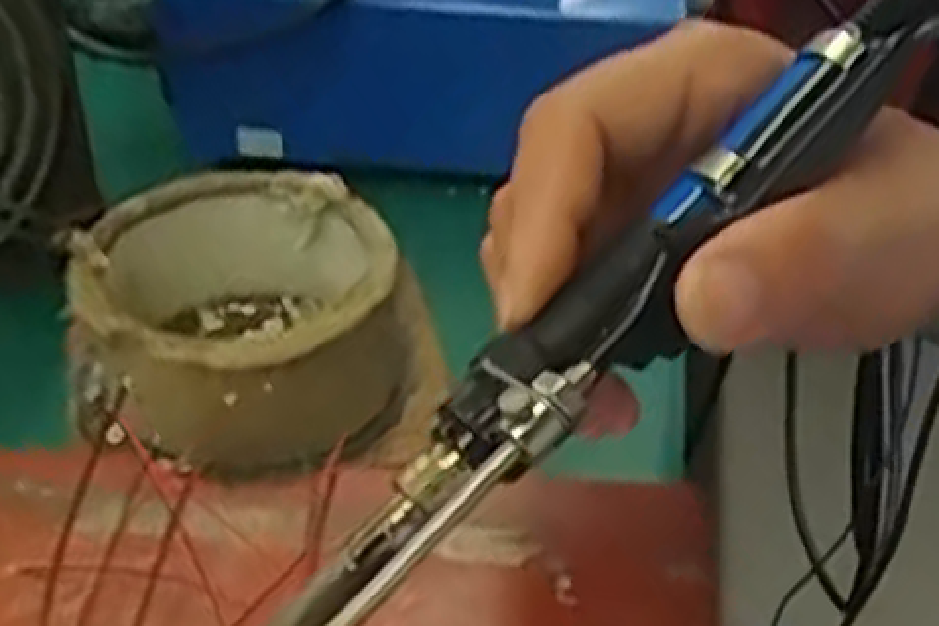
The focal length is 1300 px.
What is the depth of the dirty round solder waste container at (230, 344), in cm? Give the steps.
Opposite edges: (70, 333), (435, 336)
Physical size ≈ 10.6 cm
Apparent size = √((435 − 70)² + (336 − 333)²) = 365 px
Depth = focal length × physical size ÷ apparent size = 1300 × 10.6 ÷ 365 = 37.8 cm
